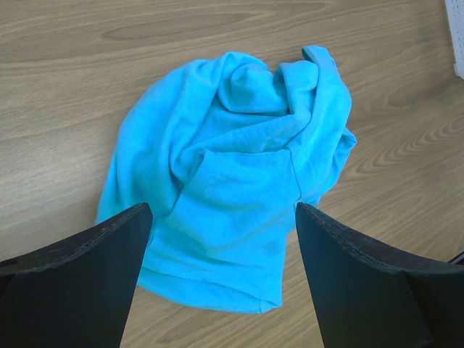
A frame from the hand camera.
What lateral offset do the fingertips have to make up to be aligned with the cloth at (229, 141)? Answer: For the fingers to line up with the cloth, the hand should shift 0.1 in right.
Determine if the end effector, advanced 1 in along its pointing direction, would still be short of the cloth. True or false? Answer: true
